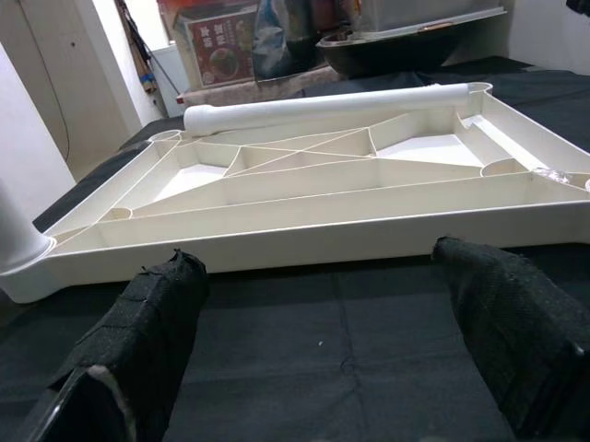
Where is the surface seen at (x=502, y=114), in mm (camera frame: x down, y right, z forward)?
(-125, 235, 436)

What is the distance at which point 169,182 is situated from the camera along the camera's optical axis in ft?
1.59

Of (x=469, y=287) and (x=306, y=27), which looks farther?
(x=306, y=27)

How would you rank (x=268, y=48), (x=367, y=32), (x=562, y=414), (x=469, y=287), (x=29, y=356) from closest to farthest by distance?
(x=562, y=414) → (x=469, y=287) → (x=29, y=356) → (x=367, y=32) → (x=268, y=48)

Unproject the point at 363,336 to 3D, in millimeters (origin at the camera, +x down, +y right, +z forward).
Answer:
(67, 38, 223)

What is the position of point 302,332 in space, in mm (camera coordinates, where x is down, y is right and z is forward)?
(68, 2, 234)

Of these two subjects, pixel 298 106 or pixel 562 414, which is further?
pixel 298 106

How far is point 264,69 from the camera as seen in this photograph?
112.8cm

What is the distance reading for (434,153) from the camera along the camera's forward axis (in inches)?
16.82

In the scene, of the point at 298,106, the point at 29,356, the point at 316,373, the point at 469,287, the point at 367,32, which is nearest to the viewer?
the point at 469,287

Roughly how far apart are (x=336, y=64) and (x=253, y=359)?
83.8cm

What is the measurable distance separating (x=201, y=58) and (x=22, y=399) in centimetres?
109.4

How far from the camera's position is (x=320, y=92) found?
803mm

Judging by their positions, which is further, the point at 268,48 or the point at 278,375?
the point at 268,48

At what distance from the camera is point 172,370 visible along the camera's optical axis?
8.0 centimetres

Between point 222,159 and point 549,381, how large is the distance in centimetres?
48.6

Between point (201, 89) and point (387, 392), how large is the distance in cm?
116.3

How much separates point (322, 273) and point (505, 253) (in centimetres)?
20.0

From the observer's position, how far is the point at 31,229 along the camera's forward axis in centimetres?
30.7

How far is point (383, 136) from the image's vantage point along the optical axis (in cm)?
46.3

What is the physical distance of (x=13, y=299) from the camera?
0.992ft

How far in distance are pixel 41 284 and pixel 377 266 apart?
0.27 meters

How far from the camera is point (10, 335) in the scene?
28.4cm
